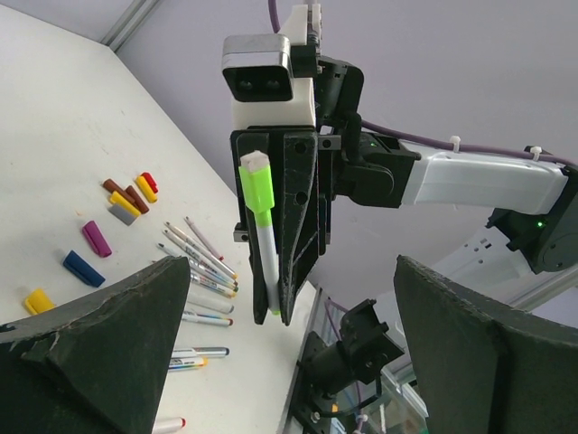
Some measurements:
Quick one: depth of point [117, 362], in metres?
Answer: around 0.091m
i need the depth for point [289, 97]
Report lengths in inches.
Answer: around 9.1in
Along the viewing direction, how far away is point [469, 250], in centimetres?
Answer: around 45.3cm
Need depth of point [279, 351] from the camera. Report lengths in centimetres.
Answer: around 51.2cm
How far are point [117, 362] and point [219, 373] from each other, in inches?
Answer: around 12.9in
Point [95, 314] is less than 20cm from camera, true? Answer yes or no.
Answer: yes
